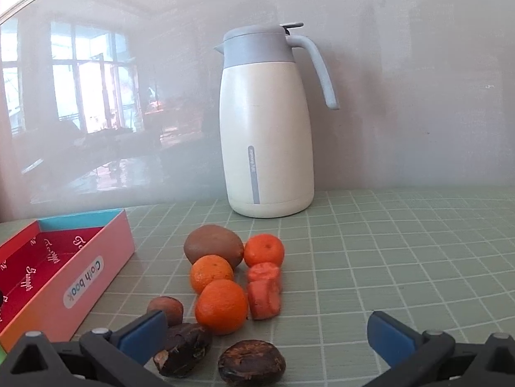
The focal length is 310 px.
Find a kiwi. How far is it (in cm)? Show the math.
Location: (213, 247)
Edge pixels: (184, 241), (243, 249)
Span in pixels = √((243 − 184)² + (249 − 241)²) = 60 px
Real span ≈ 5.9 cm
Distance from the camera = focal length × real span ÷ span in pixels = 310 × 5.9 ÷ 60 = 30.5 cm
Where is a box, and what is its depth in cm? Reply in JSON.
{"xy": [84, 282], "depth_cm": 25.5}
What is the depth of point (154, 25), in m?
0.423
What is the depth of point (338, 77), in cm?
44.6
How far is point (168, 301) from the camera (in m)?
0.225
